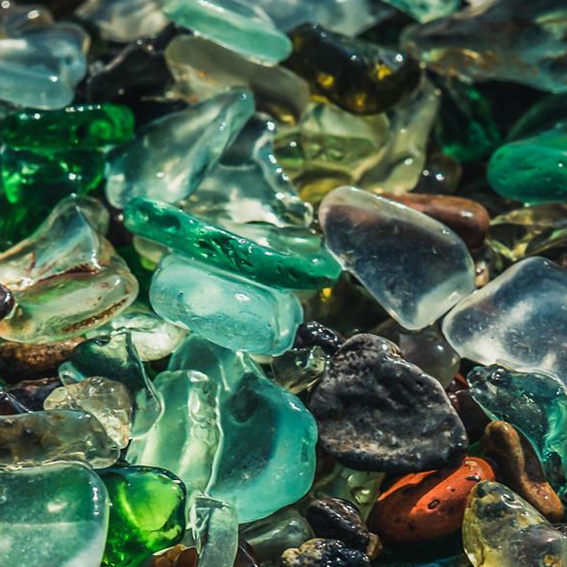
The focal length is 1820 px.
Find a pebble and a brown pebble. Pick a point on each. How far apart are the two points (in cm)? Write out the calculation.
Pebble: at (384, 412), depth ≈ 16.9 cm
Brown pebble: at (427, 502), depth ≈ 16.7 cm
Offset across the image ≈ 0.9 cm
Depth offset = 16.9 - 16.7 = 0.2 cm
Total distance = √(offset across the image² + depth offset²) = √(0.9² + 0.2²) = 0.9 cm
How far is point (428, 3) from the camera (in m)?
0.210
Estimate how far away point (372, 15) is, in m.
0.215
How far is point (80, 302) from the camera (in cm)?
17.8
